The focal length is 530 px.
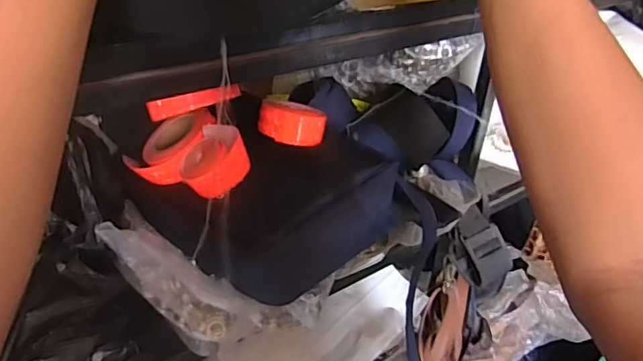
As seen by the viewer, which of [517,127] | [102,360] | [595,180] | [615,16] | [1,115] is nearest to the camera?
[1,115]

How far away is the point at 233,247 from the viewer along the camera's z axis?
0.365 m

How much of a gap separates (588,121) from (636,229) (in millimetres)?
56

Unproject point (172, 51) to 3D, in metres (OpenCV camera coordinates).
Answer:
(-0.095, -0.083, 0.339)

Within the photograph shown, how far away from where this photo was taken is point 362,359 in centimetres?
64.6

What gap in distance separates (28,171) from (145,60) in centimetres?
15.6

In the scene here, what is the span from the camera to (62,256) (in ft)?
1.343

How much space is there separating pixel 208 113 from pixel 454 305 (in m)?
0.432

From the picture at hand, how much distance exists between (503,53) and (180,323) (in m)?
0.303

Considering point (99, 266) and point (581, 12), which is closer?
point (581, 12)

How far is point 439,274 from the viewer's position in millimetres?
718

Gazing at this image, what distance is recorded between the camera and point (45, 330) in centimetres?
38.5

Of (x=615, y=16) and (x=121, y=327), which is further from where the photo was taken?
(x=615, y=16)

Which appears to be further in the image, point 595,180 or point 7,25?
point 595,180

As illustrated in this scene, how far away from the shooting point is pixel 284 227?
1.234 feet

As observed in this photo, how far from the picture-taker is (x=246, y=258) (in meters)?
0.366

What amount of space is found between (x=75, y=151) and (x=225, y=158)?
4.17 inches

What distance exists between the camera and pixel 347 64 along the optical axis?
60.7cm

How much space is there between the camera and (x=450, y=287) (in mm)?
703

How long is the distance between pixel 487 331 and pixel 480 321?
0.019 metres

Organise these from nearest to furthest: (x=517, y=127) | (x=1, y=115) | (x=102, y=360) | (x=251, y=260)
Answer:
1. (x=1, y=115)
2. (x=517, y=127)
3. (x=251, y=260)
4. (x=102, y=360)

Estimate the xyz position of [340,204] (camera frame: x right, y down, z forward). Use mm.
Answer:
(14, 18, 390)

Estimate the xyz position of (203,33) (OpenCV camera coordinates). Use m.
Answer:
(-0.076, -0.095, 0.342)
